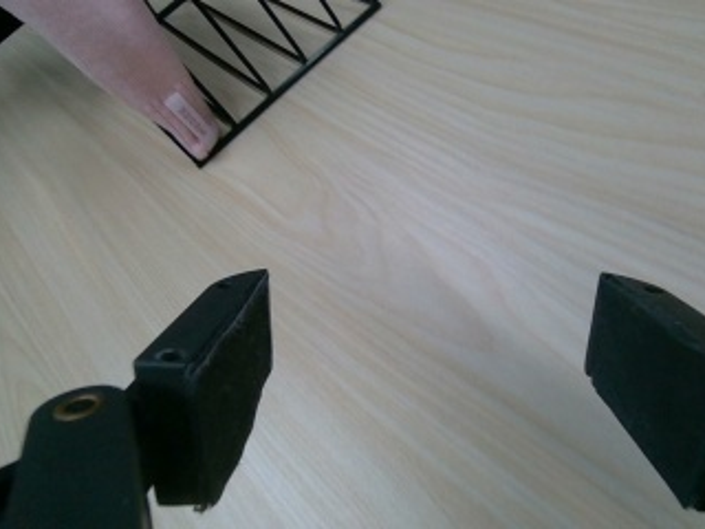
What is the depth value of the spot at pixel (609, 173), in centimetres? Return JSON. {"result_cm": 20.4}
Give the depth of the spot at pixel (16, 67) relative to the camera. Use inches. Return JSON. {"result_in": 18.6}
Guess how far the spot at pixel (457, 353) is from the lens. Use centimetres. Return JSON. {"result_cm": 19.2}
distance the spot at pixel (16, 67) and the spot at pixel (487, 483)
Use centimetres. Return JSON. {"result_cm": 54.6}
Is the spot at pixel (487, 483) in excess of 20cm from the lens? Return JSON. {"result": false}
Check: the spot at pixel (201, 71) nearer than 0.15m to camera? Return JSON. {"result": false}
